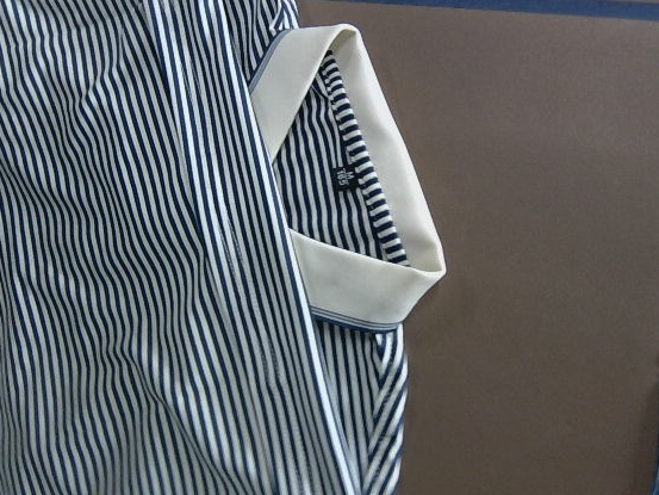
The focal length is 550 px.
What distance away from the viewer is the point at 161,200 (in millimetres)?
301

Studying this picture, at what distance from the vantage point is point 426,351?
29.9 cm

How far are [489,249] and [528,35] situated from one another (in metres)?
0.124

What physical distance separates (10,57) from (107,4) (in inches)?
2.79

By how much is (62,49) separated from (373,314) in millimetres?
249

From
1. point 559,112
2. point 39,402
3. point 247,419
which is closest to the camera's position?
point 247,419

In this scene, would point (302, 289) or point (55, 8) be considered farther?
point (55, 8)

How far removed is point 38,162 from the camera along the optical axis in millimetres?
328

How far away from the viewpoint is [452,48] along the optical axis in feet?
1.035

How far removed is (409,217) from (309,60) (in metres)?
0.099

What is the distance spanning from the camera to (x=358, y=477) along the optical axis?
25.8 cm

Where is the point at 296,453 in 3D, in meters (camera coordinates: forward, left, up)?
(0.255, 0.015, -0.094)

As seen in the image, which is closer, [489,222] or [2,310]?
[489,222]

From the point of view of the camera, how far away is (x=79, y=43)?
33.9 cm

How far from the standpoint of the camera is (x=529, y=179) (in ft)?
0.968

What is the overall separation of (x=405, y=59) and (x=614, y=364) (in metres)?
0.202

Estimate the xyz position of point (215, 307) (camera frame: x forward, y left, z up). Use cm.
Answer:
(27.9, 5.7, -3.0)

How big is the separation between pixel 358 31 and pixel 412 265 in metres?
0.132

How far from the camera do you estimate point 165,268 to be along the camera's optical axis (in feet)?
0.980

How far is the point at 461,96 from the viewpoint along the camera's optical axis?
0.311 m

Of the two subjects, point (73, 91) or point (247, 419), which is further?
point (73, 91)

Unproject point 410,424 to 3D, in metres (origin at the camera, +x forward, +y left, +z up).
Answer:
(0.297, -0.044, -0.095)

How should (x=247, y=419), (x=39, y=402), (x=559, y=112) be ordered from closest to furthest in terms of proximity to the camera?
(x=247, y=419) < (x=559, y=112) < (x=39, y=402)
